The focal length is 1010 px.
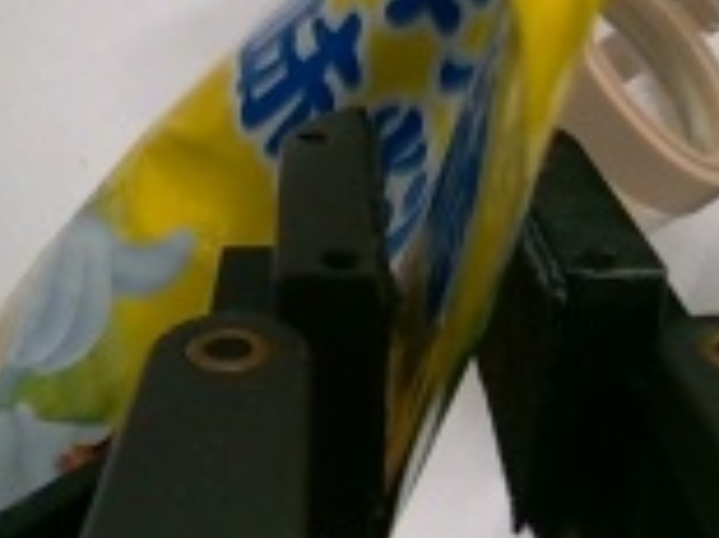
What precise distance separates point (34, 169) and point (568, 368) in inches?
7.43

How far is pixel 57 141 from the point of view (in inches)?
9.78

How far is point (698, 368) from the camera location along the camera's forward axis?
72mm

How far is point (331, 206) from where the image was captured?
89mm

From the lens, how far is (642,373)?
0.080m

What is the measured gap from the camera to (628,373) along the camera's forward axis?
0.265 ft

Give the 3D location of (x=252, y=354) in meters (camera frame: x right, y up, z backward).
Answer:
(-0.008, -0.006, -0.074)

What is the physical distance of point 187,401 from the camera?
6.8cm

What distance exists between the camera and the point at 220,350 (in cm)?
7.5

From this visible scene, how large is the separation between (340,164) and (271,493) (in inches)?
1.67

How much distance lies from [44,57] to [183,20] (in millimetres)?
54

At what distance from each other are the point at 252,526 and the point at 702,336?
0.038 m

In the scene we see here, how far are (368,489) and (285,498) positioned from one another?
0.085 feet

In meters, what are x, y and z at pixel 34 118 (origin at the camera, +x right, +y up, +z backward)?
(-0.081, 0.038, -0.247)

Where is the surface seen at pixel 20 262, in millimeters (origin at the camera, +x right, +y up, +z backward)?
(-77, 2, -227)

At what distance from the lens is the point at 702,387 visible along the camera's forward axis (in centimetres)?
7.0

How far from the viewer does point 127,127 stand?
0.870 ft
